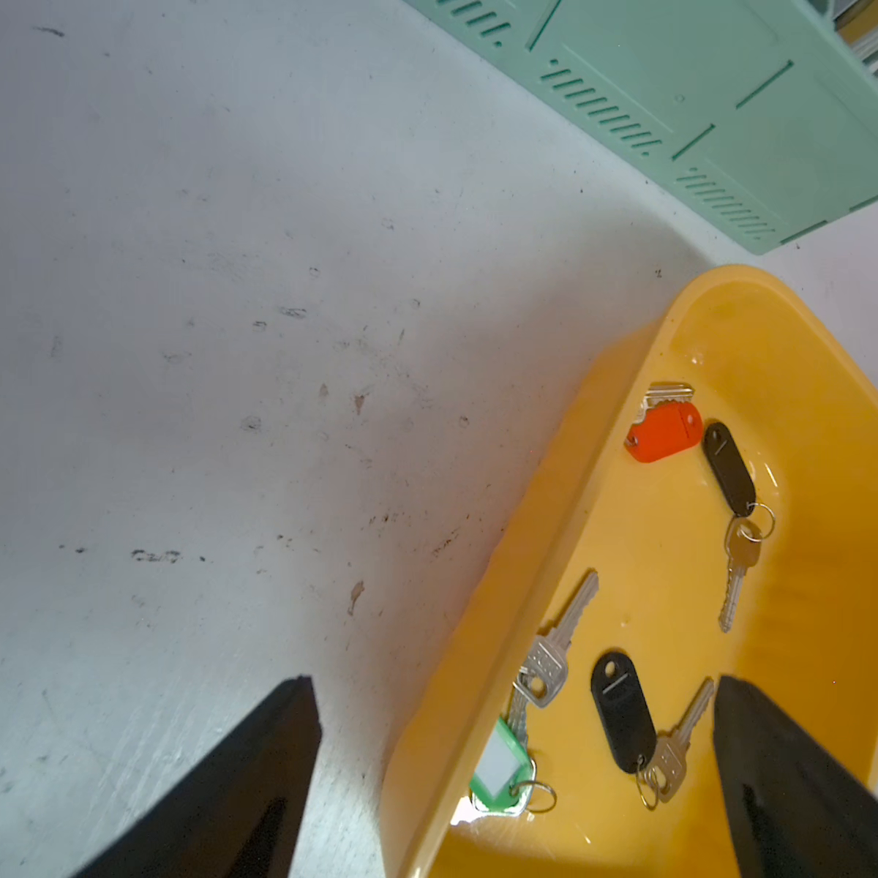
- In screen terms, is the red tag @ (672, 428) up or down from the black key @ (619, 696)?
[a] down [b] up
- b
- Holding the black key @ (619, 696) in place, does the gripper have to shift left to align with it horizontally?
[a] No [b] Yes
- a
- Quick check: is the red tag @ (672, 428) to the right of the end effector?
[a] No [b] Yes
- b
